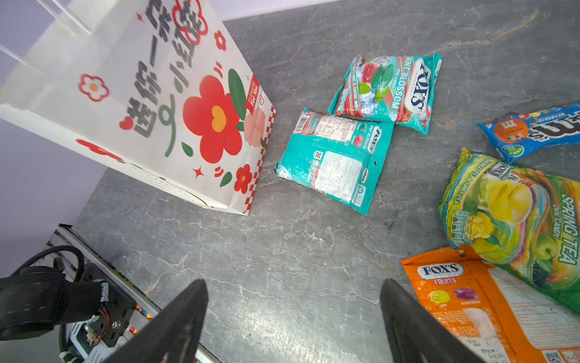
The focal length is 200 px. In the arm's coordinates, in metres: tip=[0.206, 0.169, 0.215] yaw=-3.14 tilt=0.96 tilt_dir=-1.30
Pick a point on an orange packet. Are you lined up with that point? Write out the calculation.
Orange packet: at (504, 319)
Spot straight below the gripper: (347, 282)
Gap right in the picture ≈ 0.141 m
Gap up in the picture ≈ -0.028 m
Picture right, in the arm's axes = (cos(yaw), sin(yaw)) = (cos(-3.14), sin(-3.14)) = (-1.000, -0.002)
Picture up, in the arm's axes = (-sin(yaw), cos(yaw)) = (0.002, -1.000)
Move = gap right × picture right + gap up × picture up = 0.141 × (-1.000, -0.002) + (-0.028) × (0.002, -1.000) = (-0.141, 0.028) m
Target = tip + move = (0.206, 0.169) + (-0.141, 0.028) = (0.065, 0.197) m
Length of the move = √((-0.141)² + 0.028²) = 0.144 m
Lined up (within 0.02 m)? 0.144 ≥ 0.02, so no
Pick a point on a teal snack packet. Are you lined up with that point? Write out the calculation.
Teal snack packet: at (385, 91)
Spot straight below the gripper: (347, 282)
Gap right in the picture ≈ 0.091 m
Gap up in the picture ≈ 0.245 m
Picture right, in the arm's axes = (cos(yaw), sin(yaw)) = (cos(-3.14), sin(-3.14)) = (-1.000, -0.002)
Picture up, in the arm's axes = (-sin(yaw), cos(yaw)) = (0.002, -1.000)
Move = gap right × picture right + gap up × picture up = 0.091 × (-1.000, -0.002) + 0.245 × (0.002, -1.000) = (-0.091, -0.245) m
Target = tip + move = (0.206, 0.169) + (-0.091, -0.245) = (0.115, -0.076) m
Length of the move = √((-0.091)² + (-0.245)²) = 0.261 m
Lined up (within 0.02 m)? 0.261 ≥ 0.02, so no
